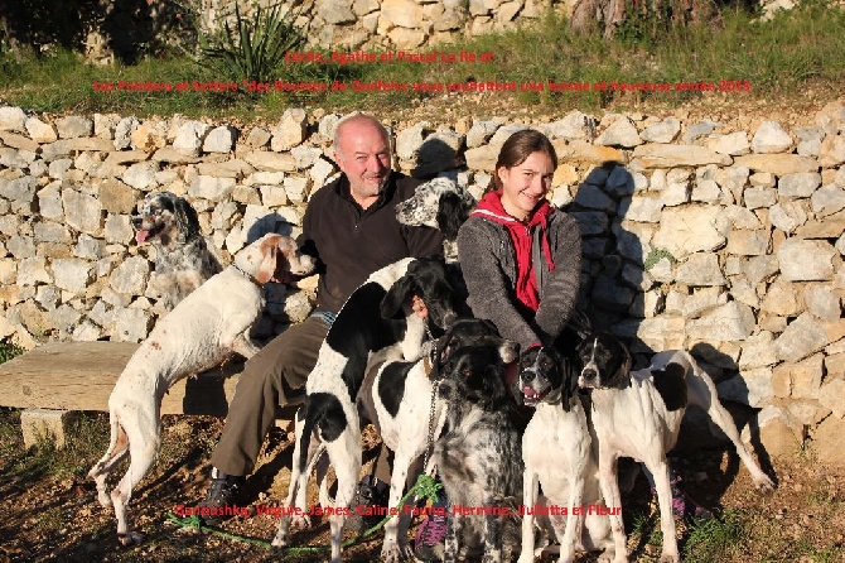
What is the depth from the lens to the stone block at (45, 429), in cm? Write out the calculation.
Opposite edges: (20, 423), (77, 423)
Physical span parallel to the image plane: about 33.5 cm
Span in pixels = 77 - 20 = 57 px
Focal length: about 990 px
Depth = focal length * physical span / span in pixels = 990 * 33.5 / 57 = 581.8 cm
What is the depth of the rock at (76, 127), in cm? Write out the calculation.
Opposite edges: (56, 128), (93, 124)
Physical span parallel to the image plane: about 25.3 cm
Span in pixels = sqrt((93 - 56)^2 + (128 - 124)^2) = 37 px
Depth = focal length * physical span / span in pixels = 990 * 25.3 / 37 = 676.9 cm
